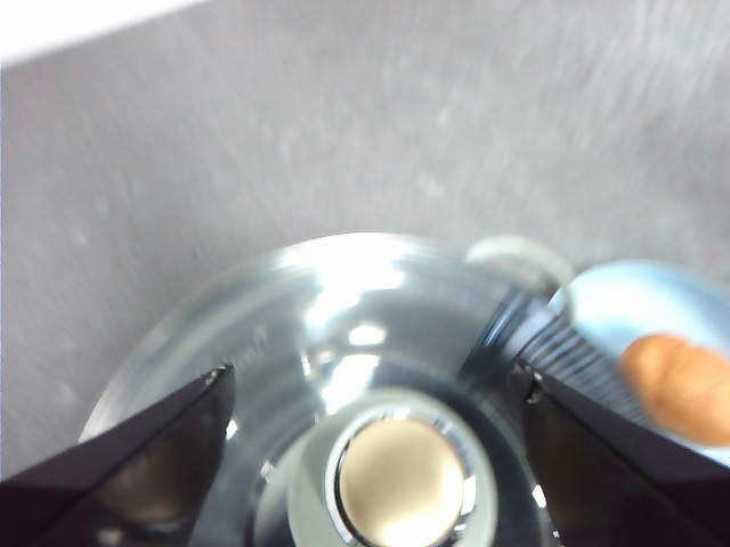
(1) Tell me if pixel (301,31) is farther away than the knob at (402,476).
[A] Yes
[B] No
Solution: [A]
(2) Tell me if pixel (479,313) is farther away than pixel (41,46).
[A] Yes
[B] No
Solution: [B]
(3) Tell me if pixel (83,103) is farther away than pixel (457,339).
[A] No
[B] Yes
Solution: [B]
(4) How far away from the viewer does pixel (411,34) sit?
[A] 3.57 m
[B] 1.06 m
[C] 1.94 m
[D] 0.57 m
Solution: [D]
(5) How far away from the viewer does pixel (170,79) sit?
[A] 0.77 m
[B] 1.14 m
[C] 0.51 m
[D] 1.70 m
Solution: [C]
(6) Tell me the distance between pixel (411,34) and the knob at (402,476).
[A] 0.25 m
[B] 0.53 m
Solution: [B]
